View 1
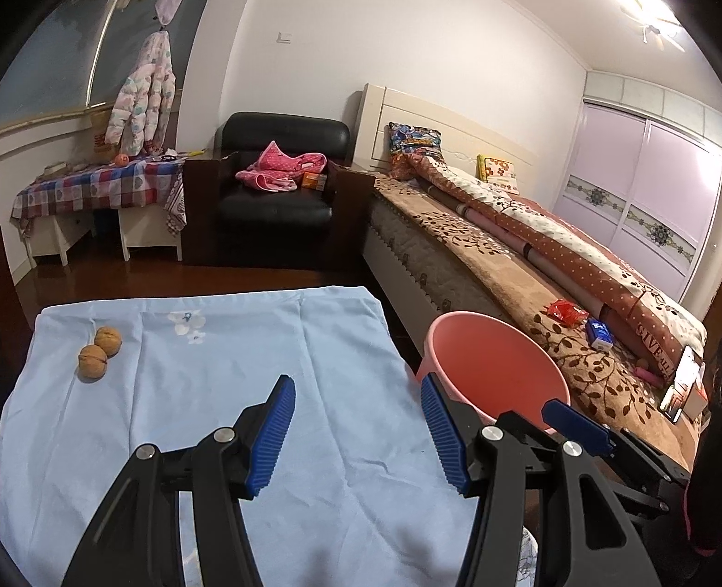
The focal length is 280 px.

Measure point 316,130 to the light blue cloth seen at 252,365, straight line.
It's about 165.3 centimetres.

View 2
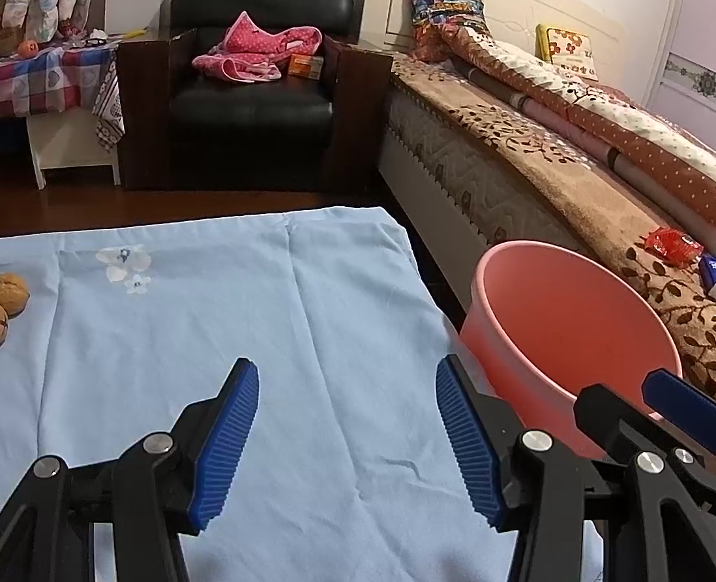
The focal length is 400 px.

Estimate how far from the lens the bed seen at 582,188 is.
Depth: 62.1 centimetres.

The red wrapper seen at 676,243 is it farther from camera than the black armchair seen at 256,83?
no

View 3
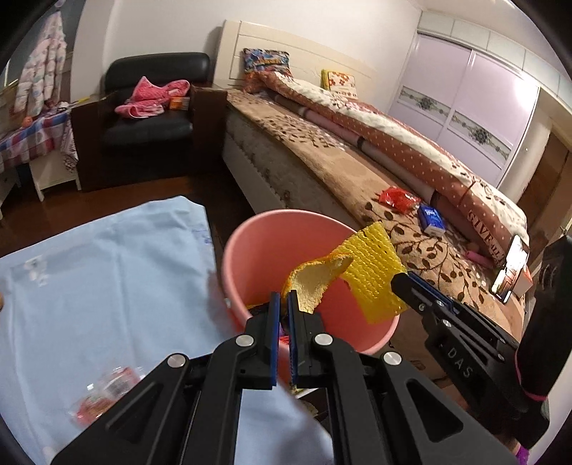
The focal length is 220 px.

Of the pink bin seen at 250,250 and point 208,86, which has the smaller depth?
Closer: the pink bin seen at 250,250

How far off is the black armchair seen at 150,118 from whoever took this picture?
I'd say 92.2 centimetres.

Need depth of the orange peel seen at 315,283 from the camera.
Roughly 14.2 centimetres from the viewpoint.

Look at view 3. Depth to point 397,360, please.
Its depth is about 6.1 centimetres.

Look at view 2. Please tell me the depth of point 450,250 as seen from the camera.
97.8 centimetres, roughly.

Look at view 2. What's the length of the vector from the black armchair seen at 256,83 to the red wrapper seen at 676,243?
About 129.3 centimetres apart.

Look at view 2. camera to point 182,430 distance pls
8.3 centimetres from the camera.

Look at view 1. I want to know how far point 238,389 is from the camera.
Close to 25.0 centimetres.

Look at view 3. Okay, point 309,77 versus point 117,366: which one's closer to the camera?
Point 117,366 sits closer.

